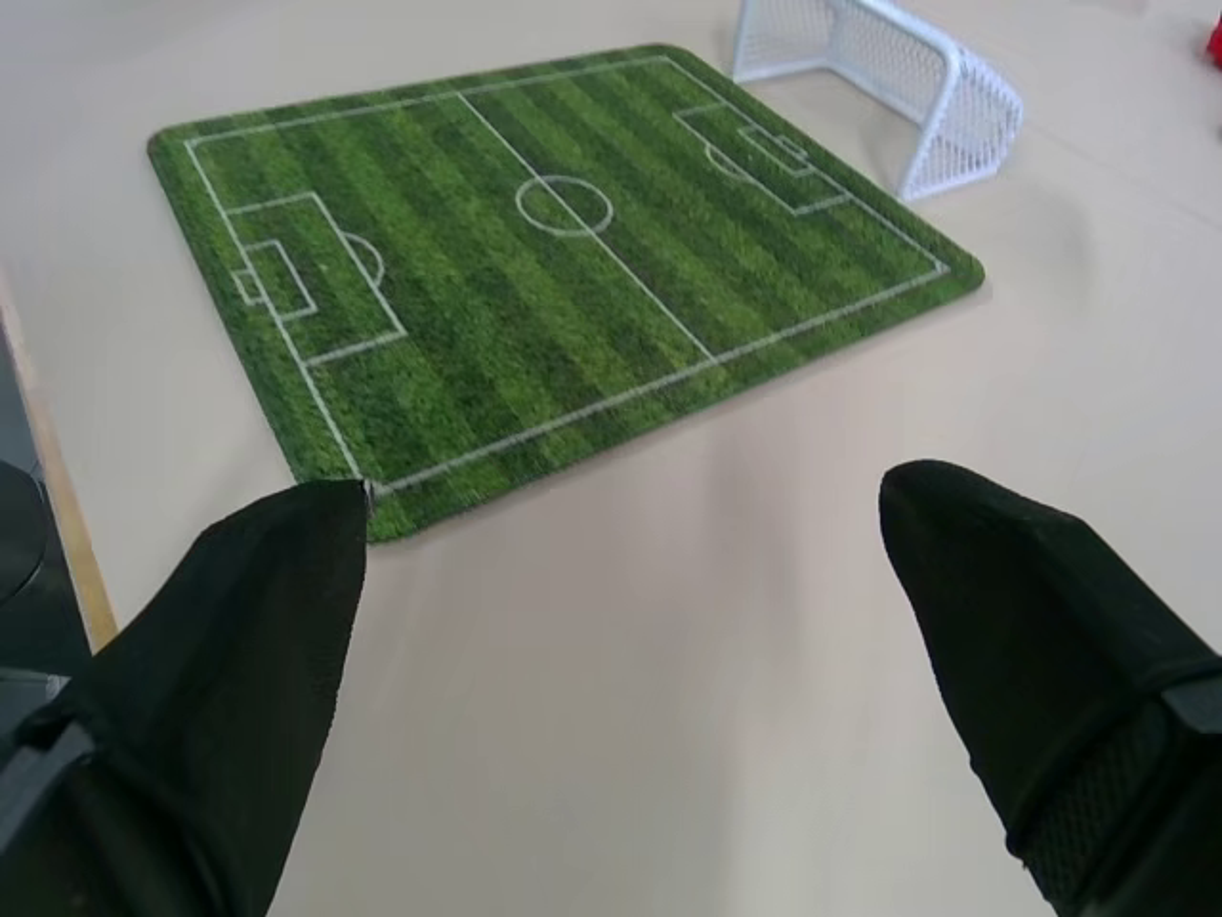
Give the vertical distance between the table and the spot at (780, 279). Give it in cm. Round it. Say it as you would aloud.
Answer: Zero centimetres.
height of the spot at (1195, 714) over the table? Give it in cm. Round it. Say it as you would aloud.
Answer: Ten centimetres.
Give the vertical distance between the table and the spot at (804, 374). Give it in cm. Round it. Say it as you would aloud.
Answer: Zero centimetres.
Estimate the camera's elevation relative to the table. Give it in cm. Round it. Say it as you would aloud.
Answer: Fifteen centimetres.
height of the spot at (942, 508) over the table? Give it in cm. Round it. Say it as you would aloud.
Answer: Eight centimetres.
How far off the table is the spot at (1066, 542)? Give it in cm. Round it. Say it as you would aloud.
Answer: Nine centimetres.
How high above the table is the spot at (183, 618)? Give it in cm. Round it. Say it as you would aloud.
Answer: Nine centimetres.
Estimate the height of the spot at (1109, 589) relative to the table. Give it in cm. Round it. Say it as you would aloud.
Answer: Nine centimetres.
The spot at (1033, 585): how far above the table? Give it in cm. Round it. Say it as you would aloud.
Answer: Nine centimetres.
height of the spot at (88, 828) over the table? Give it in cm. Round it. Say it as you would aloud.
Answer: Nine centimetres.
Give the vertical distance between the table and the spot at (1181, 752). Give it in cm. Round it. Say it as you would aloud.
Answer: Ten centimetres.
